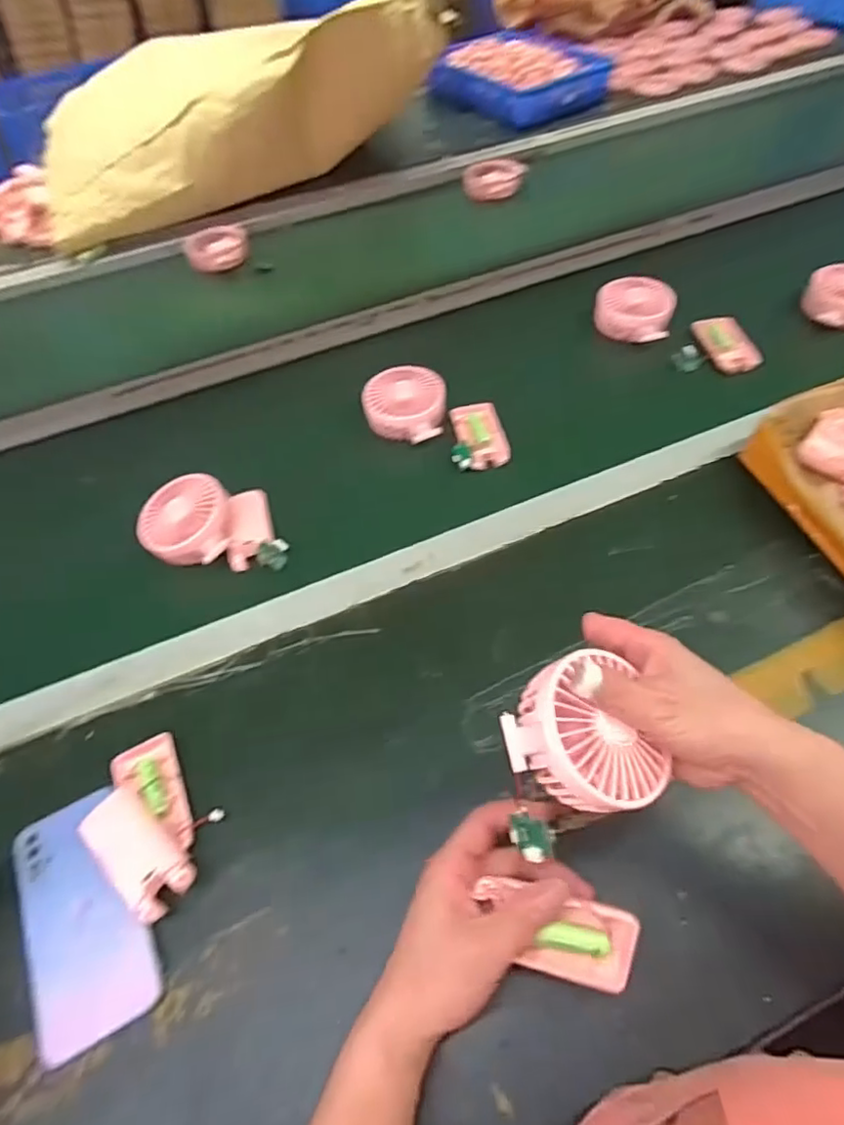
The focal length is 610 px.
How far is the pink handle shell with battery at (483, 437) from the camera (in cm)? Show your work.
Edges: (479, 403), (479, 471)
Physical size parallel to the image plane ≈ 7.6 cm
Size in pixels = 471 − 403 = 68 px
Depth = focal length × physical size ÷ size in pixels = 610 × 7.6 ÷ 68 = 68.2 cm
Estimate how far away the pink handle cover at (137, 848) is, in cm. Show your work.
Edges: (85, 816), (166, 912)
Physical size parallel to the image plane ≈ 8.9 cm
Size in pixels = √((166 − 85)² + (912 − 816)²) = 126 px
Depth = focal length × physical size ÷ size in pixels = 610 × 8.9 ÷ 126 = 43.1 cm
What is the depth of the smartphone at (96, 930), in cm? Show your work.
Edges: (58, 809), (98, 1044)
Physical size parallel to the image plane ≈ 16.6 cm
Size in pixels = √((98 − 58)² + (1044 − 809)²) = 238 px
Depth = focal length × physical size ÷ size in pixels = 610 × 16.6 ÷ 238 = 42.5 cm
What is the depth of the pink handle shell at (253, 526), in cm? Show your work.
Edges: (251, 490), (247, 570)
Physical size parallel to the image plane ≈ 8.2 cm
Size in pixels = √((251 − 247)² + (570 − 490)²) = 80 px
Depth = focal length × physical size ÷ size in pixels = 610 × 8.2 ÷ 80 = 62.5 cm
